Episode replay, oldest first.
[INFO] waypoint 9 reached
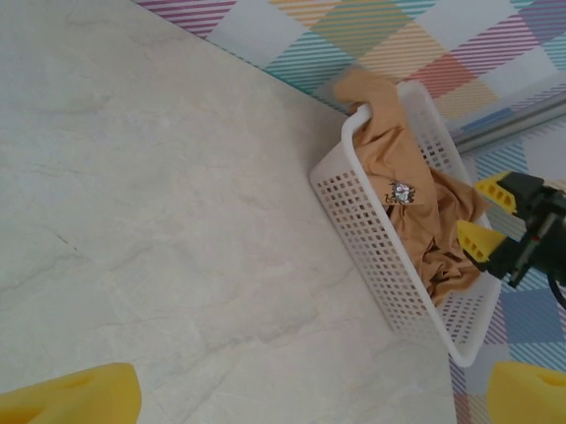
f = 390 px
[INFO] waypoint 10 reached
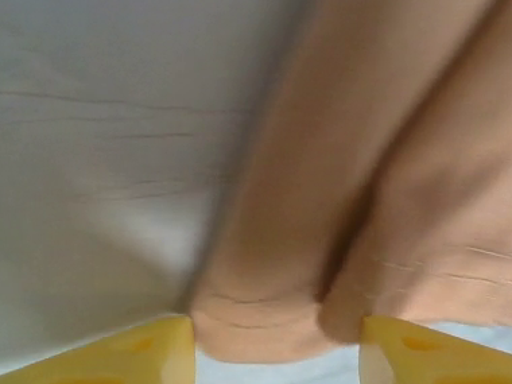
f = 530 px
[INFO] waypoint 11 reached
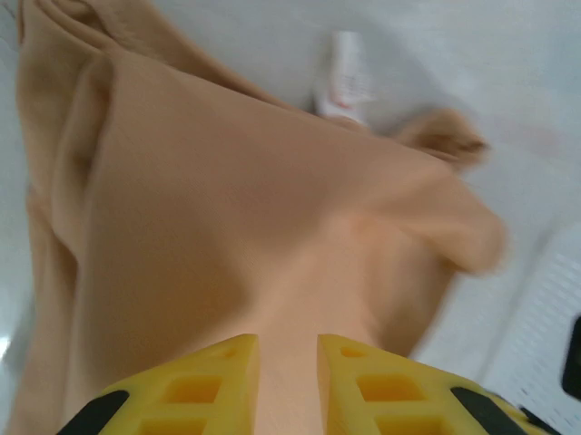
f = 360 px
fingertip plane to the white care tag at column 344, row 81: 8.4 cm.
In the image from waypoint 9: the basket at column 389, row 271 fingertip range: 39.8 cm.
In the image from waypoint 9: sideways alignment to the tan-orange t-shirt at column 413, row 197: Right 13.1 cm.
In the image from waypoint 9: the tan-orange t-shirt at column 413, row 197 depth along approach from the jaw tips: 38.8 cm.
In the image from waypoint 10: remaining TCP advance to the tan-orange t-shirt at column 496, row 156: 1.2 cm.
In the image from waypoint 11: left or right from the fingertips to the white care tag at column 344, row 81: Right.
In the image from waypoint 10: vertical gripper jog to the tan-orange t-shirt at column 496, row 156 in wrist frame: Up 3.1 cm.
